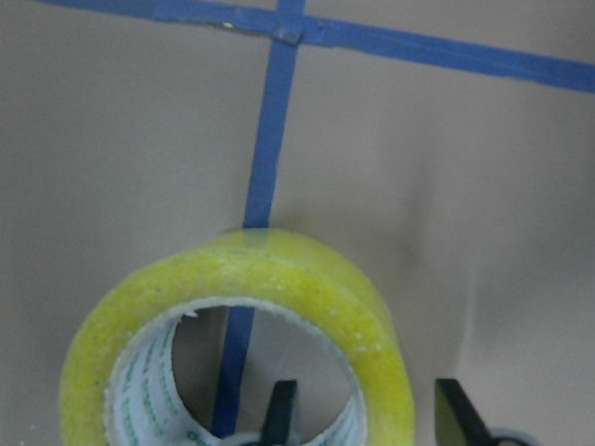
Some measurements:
- Move the end effector until it points at the tape located at (124, 414) — how far in each direction, sideways and vertical? Report lengths in inches. Format: JSON Positive means right and down.
- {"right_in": -3.1, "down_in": 0.0}
- Guess how far the tape located at (124, 414) is from the lens. Report lengths in inches. Format: JSON
- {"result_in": 6.2}
